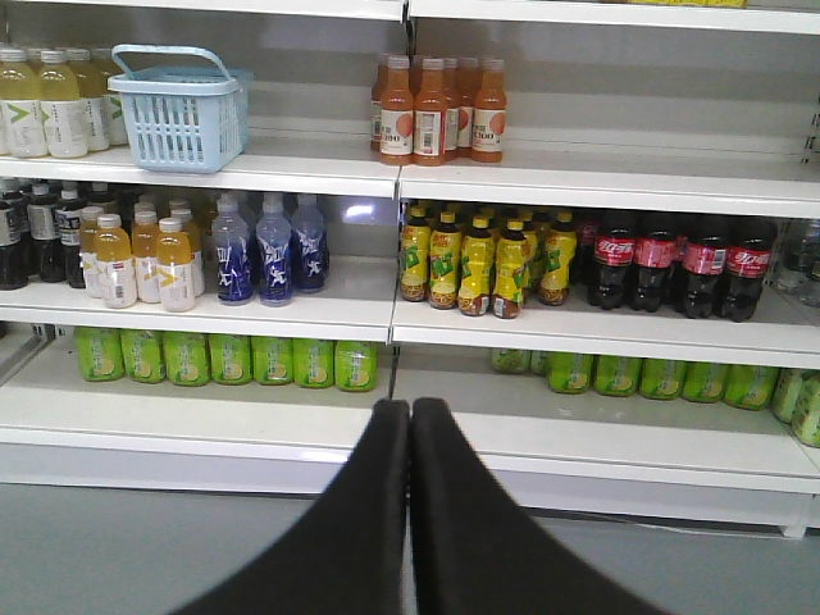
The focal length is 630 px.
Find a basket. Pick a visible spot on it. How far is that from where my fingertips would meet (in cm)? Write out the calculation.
Where the fingertips would meet: at (406, 446), depth ≈ 12.0 cm
Basket: at (181, 108), depth ≈ 106.4 cm
Ahead = object depth - fingertip depth = 106.4 - 12.0 = 94.4 cm
Right of the fingertips ≈ -37.4 cm
Down from the fingertips ≈ -33.1 cm
Total distance = √(ahead² + right² + down²) = √(94.4² + (-37.4)² + (-33.1)²) = 106.8 cm
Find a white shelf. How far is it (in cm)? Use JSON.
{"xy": [322, 173], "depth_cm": 103.2}
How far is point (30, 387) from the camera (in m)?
1.453
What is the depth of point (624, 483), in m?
1.322
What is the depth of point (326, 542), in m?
0.071
